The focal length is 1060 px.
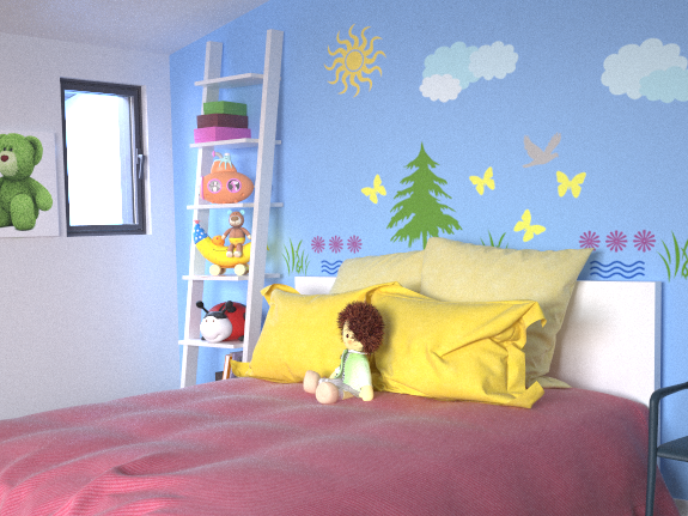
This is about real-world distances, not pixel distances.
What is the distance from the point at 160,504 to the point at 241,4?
2.89 meters

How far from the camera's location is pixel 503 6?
3.96 m

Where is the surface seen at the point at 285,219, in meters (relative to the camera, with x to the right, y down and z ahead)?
(-0.26, -0.17, 4.64)

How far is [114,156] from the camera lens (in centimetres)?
485

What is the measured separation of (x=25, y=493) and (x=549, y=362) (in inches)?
73.9

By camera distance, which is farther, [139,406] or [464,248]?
[464,248]

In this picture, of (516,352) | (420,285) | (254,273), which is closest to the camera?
(516,352)

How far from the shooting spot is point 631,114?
3.68 meters

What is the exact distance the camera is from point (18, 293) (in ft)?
14.3

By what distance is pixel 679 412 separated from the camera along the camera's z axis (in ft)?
11.8

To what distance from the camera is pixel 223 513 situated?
7.07 ft

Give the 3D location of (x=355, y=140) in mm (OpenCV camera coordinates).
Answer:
(45, -476, 4384)

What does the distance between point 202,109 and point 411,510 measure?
273 cm

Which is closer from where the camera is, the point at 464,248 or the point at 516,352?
the point at 516,352

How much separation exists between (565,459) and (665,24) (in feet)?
4.92

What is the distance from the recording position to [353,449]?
8.62 feet

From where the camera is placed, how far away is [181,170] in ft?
16.5

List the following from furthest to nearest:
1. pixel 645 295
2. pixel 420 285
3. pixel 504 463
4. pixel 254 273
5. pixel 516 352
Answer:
pixel 254 273 > pixel 420 285 > pixel 645 295 > pixel 516 352 > pixel 504 463

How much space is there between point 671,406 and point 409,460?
4.47ft

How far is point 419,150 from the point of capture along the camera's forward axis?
13.8ft

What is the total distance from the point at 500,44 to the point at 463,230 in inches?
27.1

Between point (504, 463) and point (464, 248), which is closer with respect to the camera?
point (504, 463)

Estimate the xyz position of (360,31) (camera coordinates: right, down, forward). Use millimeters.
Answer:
(63, -907, 4351)
